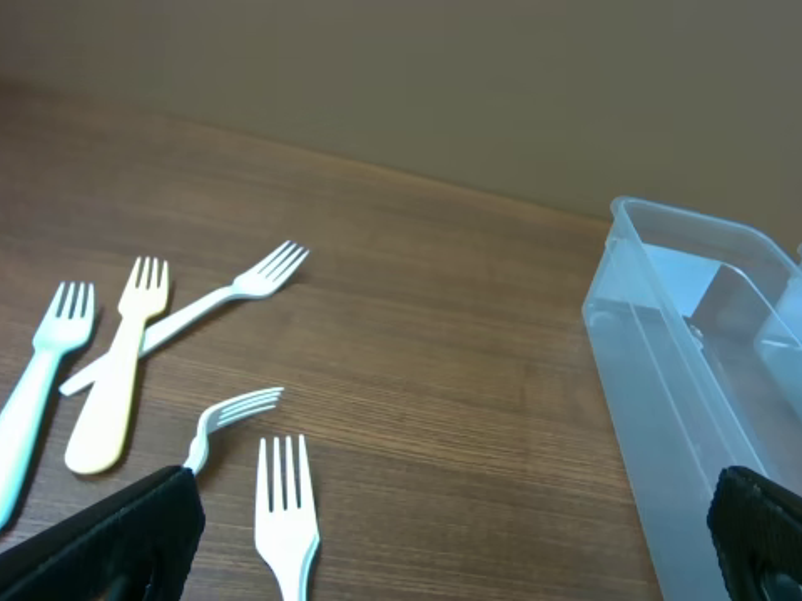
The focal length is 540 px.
**Is the yellow plastic fork at (97, 439) to be moved right or left in the image to line up with the gripper, which stays still?**
right

**Which side should the gripper move toward to decrease its distance from the white fork at (286, 526)?**
left

**Moving the gripper 3 in ahead, are its fingertips left short of the white fork at (286, 526)?**
yes

